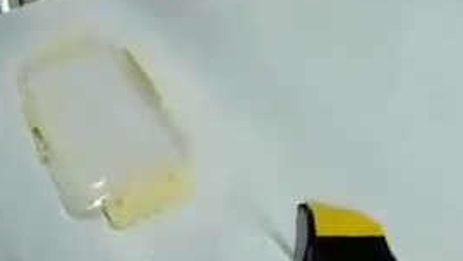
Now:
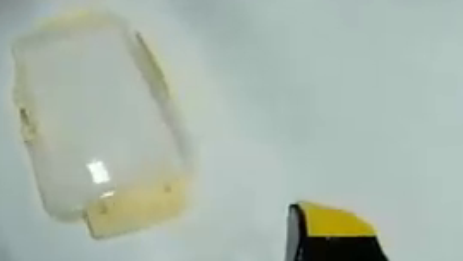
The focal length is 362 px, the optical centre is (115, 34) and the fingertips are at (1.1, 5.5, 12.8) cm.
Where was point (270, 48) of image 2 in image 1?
[248, 48]
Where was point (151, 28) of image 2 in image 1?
[137, 44]
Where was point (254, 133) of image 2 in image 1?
[243, 123]
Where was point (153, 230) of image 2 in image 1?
[164, 214]
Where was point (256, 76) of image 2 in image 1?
[238, 74]
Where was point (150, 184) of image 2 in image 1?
[156, 176]
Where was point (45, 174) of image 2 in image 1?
[63, 181]
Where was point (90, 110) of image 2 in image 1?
[93, 122]
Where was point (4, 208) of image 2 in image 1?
[30, 215]
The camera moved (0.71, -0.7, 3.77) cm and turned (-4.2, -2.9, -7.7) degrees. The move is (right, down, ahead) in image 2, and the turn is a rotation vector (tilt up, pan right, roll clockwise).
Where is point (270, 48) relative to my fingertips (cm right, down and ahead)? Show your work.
Match in image 1: (248, 48)
Lens distortion: too large to triangulate
Depth by eye ≈ 31.2 cm
Right of the camera ≈ 14.3 cm
Down from the camera ≈ 1.4 cm
Offset = (right, down, depth) - fingertips = (14.3, 1.4, 31.2) - (1.1, 5.5, 12.8) = (13.2, -4.1, 18.4) cm
If I closed now, would that point be between the fingertips? no
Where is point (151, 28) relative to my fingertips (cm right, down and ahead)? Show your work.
Match in image 1: (137, 44)
Lens distortion: small
Without the rotation = (137, 44) rotated by (4.2, 2.9, 7.7) degrees = (156, 22)
Shift in y = 22 - 28 = -6 px, too small to triangulate
Depth by eye ≈ 33.8 cm
Right of the camera = (x - centre x) · depth / focal length = (151 - 115) · 33.8 / 362 = 3.4 cm
Down from the camera = (y - centre y) · depth / focal length = (28 - 34) · 33.8 / 362 = -0.6 cm
Offset = (right, down, depth) - fingertips = (3.4, -0.6, 33.8) - (1.1, 5.5, 12.8) = (2.3, -6.1, 21.0) cm
If I closed now, would that point be between the fingertips? no
